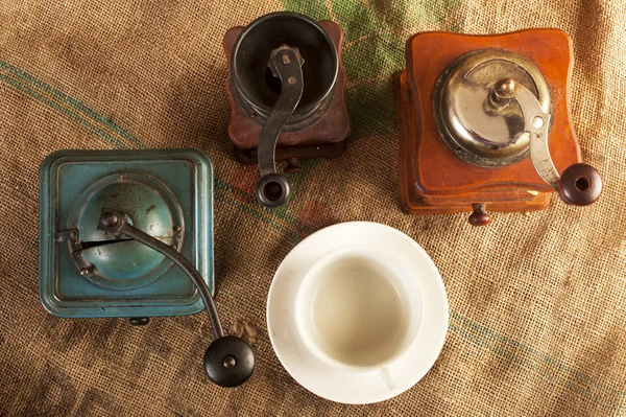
Q1. Any idea how far the wooden grinder base @ [440, 163] is from the blue metal coffee grinder @ [135, 244]?
A: 50 mm B: 105 mm C: 466 mm D: 222 mm
A1. D

Q2. How far are point [364, 90] and the white saucer @ [342, 378] from each other?
A: 39 mm B: 235 mm C: 129 mm D: 71 mm
A2. B

Q3. Work out how far the wooden grinder base @ [440, 163] is from the camera's viewpoint.
A: 979 mm B: 667 mm
A3. B

Q4. Camera distance of the blue metal coffee grinder @ [135, 244]?
A: 2807 mm B: 1360 mm C: 659 mm
A4. C

